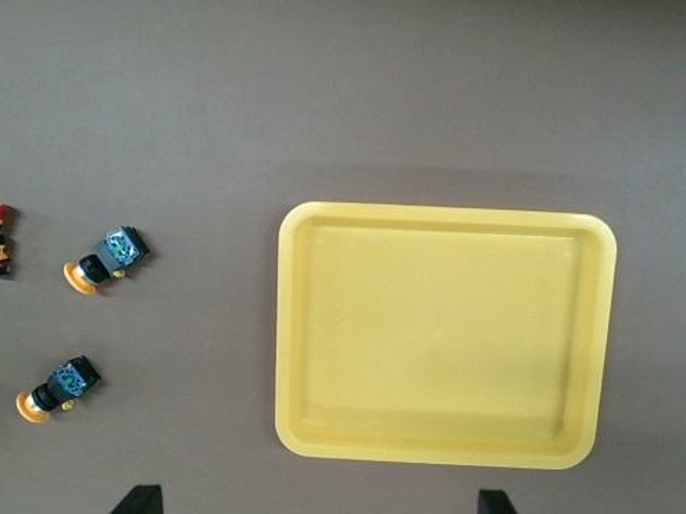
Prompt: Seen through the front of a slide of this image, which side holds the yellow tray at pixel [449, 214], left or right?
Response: Right.

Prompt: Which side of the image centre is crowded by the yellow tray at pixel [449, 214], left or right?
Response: Right.

